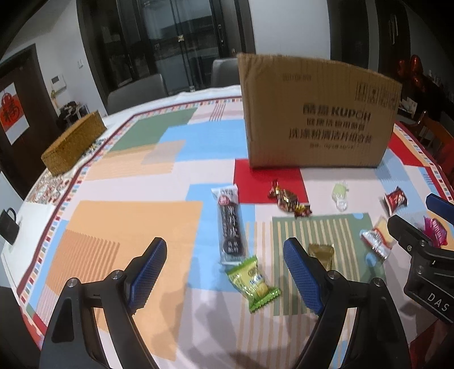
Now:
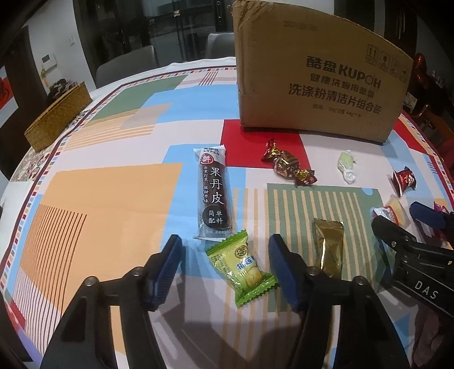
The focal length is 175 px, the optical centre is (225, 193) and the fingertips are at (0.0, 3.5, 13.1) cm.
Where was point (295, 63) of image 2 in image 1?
[293, 111]
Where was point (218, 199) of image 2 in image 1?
[234, 233]
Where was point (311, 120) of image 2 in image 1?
[309, 157]
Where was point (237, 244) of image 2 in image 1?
[249, 266]
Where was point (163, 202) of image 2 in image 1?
[188, 234]
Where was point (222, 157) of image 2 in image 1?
[236, 197]
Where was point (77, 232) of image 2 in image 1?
[111, 259]
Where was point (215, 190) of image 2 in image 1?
[232, 225]
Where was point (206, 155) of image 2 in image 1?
[223, 197]
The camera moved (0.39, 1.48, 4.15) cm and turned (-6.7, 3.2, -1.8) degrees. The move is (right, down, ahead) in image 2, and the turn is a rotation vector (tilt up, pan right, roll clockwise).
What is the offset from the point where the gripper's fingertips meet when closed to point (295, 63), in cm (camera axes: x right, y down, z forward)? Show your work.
Match in image 1: (293, 111)
Lens distortion: too large to triangulate
Depth by eye ~ 12.4 cm
Right of the camera ~ 6.8 cm
Down from the camera ~ -12.6 cm
From the fingertips = (right, down, depth) - fingertips = (6.8, -12.6, 12.4) - (0.0, 3.5, 13.1) = (6.8, -16.1, -0.7) cm
Between the fingers? no
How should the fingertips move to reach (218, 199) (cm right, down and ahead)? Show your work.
Match in image 1: (234, 233)
Lens distortion: small
With the camera's turn undone = (234, 233) rotated by (6.7, -3.2, 1.8) degrees = (223, 212)
Disparity in y = 212 - 199 = 13 px
Pixels from centre = 212 - 193 = 19 px
Depth = (focal length * move down - pixels from centre * move ahead) / disparity = (175 * 1.48 - 19 * 4.15) / 13 = (259 - 78.85) / 13 = 180.15 / 13 = 13.9 cm
Right of the camera = (x - centre x) * depth / focal length = (218 - 225) * 13.9 / 175 = -0.6 cm
Down from the camera = (y - centre y) * depth / focal length = (199 - 193) * 13.9 / 175 = 0.5 cm
From the fingertips = (right, down, depth) - fingertips = (-0.6, 0.5, 13.9) - (0.0, 3.5, 13.1) = (-0.6, -3.0, 0.8) cm
Between the fingers? no
